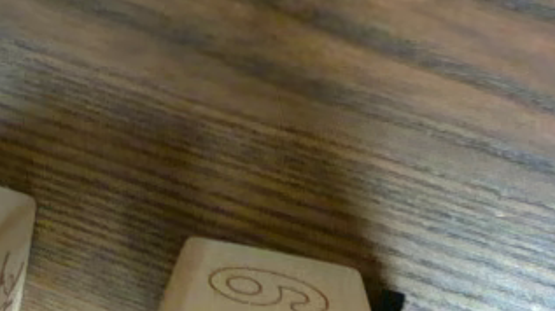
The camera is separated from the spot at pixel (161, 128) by 95 mm.
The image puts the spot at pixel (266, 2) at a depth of 90 mm.
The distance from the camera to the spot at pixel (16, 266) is 94 mm.
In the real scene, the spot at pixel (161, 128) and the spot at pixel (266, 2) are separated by 27 mm, point to point.
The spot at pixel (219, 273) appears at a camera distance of 87 mm.
